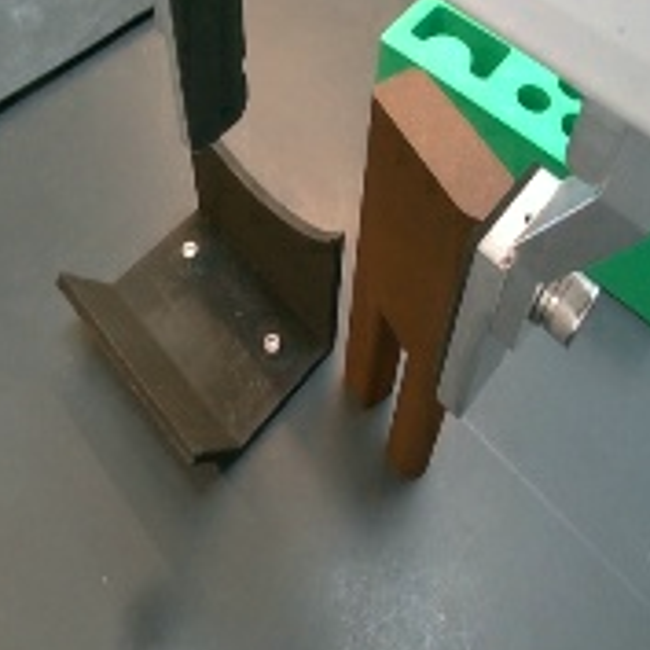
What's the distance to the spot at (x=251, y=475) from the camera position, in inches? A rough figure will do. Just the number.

12

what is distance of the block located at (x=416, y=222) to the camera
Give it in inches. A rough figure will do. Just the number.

9

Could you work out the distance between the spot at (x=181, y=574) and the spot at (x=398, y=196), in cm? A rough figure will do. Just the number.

17

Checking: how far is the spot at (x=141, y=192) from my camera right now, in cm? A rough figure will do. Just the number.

39

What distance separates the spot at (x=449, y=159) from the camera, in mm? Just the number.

201

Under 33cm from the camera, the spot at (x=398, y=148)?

yes

